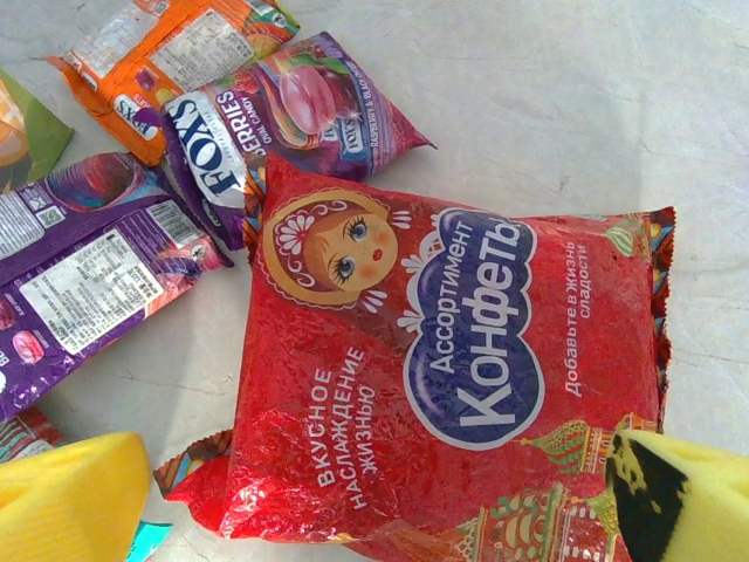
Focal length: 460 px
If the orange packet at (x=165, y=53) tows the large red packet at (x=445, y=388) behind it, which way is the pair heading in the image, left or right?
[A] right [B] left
B
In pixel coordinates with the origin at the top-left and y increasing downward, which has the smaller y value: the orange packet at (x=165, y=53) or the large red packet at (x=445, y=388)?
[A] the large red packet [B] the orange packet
B
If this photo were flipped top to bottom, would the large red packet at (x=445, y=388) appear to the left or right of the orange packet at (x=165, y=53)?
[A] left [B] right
B
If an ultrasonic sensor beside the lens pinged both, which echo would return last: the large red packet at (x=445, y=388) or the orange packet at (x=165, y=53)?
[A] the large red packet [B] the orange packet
B
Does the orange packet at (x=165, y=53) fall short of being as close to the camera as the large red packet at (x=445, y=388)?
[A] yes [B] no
A
